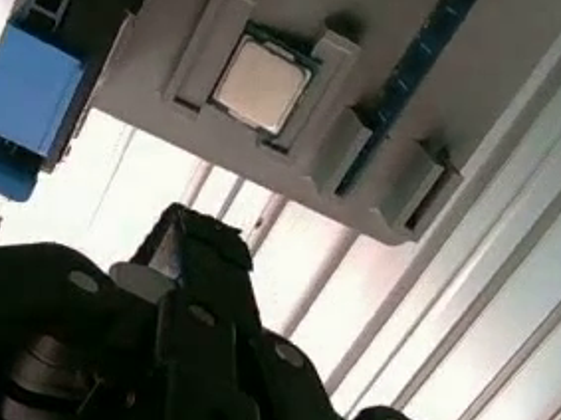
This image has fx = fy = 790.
The picture puts pixel (284, 14) at a depth of 34.0 centimeters.
The Euclidean distance from pixel (355, 254) to pixel (284, 14) measures 12.5 centimeters.
From where the picture was taken, pixel (238, 66) is about 34.1 centimeters away.
As the crow flies, pixel (530, 367) to pixel (385, 383) is 7.7 centimeters.
Pixel (411, 56) has a depth from the camera of 34.7 centimeters.
The distance from the camera to pixel (385, 383) is 43.8 centimeters.
